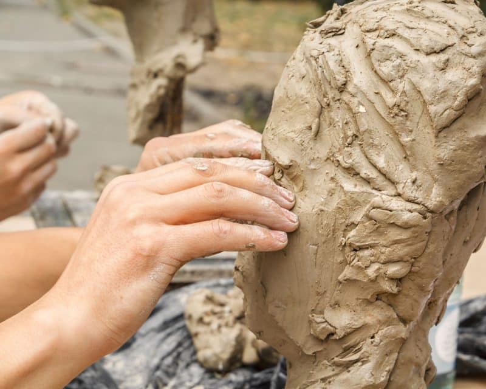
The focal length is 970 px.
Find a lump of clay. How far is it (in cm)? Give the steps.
Location: (223, 332)
Edge pixels: (191, 295), (262, 368)
Size in the image = sqrt((262 - 191)^2 + (368 - 295)^2) = 102 px
True size: about 8.5 cm
Distance from the camera = focal length * true size / size in the image = 970 * 8.5 / 102 = 80.8 cm
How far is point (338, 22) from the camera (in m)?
0.605
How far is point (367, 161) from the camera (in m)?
0.575
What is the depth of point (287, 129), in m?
0.606
